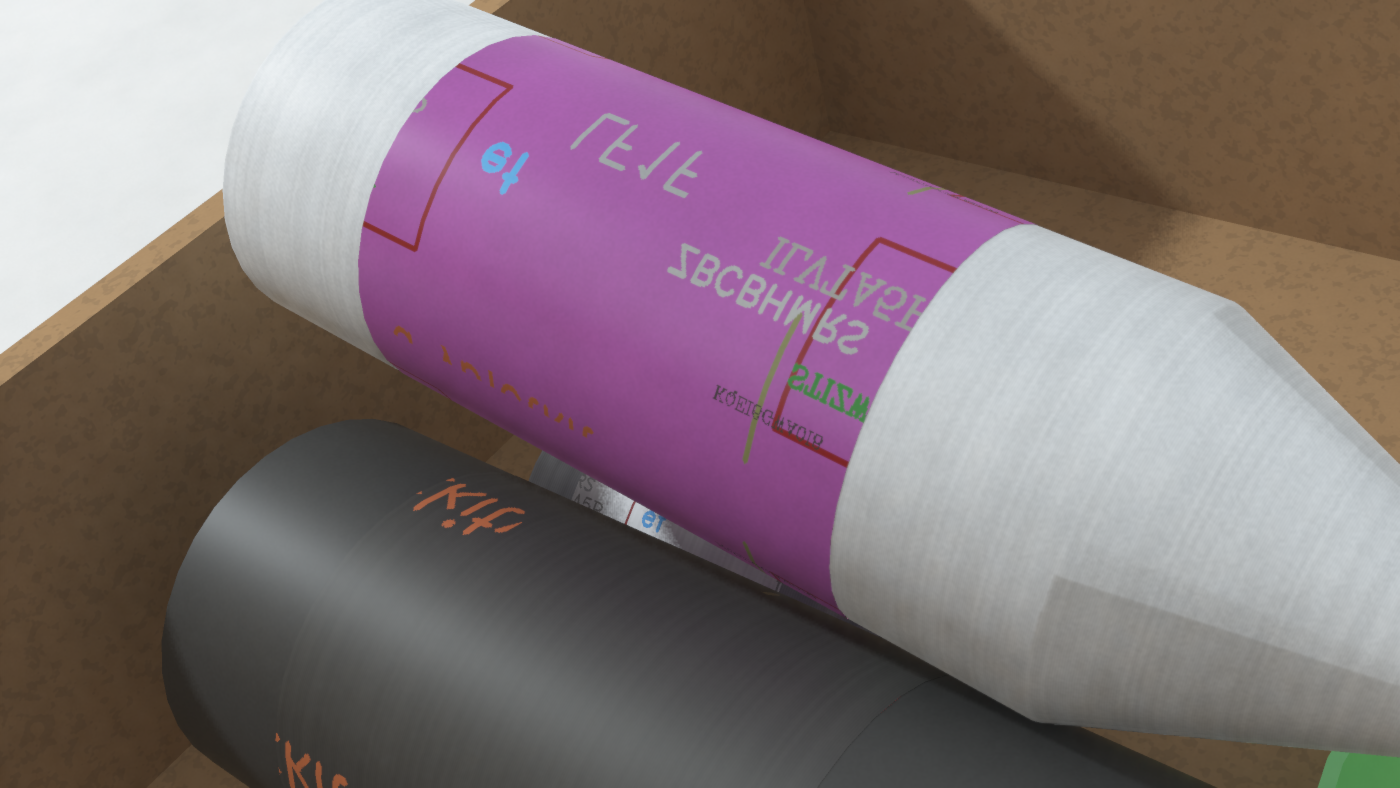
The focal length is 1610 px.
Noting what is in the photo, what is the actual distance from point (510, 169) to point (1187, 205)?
0.871 feet

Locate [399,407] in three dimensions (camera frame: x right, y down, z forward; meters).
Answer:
(-0.082, 0.004, 0.440)

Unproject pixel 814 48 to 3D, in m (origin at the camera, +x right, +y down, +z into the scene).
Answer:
(0.038, -0.116, 0.540)

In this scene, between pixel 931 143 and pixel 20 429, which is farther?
pixel 931 143

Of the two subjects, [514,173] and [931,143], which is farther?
[931,143]

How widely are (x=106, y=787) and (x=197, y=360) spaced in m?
0.110

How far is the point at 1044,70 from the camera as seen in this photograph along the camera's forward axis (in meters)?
0.484

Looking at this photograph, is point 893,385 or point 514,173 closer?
point 893,385

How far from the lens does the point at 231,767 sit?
1.131 feet

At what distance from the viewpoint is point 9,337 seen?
0.589 meters

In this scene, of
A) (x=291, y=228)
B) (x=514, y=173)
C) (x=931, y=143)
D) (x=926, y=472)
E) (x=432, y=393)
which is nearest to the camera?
(x=926, y=472)

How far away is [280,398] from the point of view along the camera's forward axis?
40.7 cm

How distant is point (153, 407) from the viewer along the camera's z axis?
14.91 inches

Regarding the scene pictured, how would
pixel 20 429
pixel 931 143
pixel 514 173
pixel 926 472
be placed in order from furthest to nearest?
pixel 931 143 > pixel 20 429 > pixel 514 173 > pixel 926 472

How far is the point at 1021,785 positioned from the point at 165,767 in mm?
250

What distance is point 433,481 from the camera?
33.7cm

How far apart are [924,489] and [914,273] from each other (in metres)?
0.035

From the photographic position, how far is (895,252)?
0.259 meters

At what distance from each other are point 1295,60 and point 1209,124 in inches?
1.40

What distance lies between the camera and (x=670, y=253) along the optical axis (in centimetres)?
27.0

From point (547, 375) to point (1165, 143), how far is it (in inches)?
10.20

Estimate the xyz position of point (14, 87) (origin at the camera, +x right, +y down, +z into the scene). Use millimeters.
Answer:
(-320, -143, 750)

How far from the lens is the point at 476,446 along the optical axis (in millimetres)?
468
